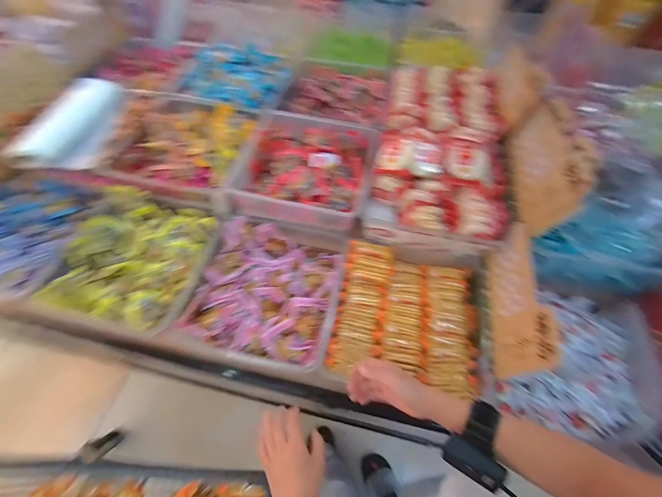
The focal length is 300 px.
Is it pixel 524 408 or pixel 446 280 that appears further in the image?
pixel 446 280

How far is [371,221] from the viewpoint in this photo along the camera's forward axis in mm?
620

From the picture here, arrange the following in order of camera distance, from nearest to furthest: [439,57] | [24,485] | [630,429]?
1. [630,429]
2. [24,485]
3. [439,57]

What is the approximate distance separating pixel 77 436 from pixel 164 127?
5.074 feet

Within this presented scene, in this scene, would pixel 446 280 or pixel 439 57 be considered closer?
pixel 446 280

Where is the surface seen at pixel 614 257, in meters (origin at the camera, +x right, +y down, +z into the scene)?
(0.516, 0.016, 0.538)

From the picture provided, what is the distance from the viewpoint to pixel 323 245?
2.332 feet

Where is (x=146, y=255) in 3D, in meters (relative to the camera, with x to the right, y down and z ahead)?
(-0.423, 0.015, 0.680)

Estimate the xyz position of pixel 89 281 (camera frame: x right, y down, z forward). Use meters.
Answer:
(-0.493, 0.067, 0.604)

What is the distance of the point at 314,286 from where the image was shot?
640mm

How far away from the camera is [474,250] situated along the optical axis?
618 mm

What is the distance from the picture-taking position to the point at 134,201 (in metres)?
0.711

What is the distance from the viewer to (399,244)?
0.660 m

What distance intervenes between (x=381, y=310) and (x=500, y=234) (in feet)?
0.907

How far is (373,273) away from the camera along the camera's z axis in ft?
2.097

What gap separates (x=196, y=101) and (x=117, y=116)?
19.6cm

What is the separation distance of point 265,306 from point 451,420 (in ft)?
1.316

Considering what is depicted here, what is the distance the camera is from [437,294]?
0.652 m

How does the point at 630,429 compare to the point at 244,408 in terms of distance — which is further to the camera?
the point at 244,408

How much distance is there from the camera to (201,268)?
66.2 centimetres

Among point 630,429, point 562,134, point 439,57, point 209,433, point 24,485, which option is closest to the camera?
point 630,429

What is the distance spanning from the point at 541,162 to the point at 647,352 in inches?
16.79

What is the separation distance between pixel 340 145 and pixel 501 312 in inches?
21.03
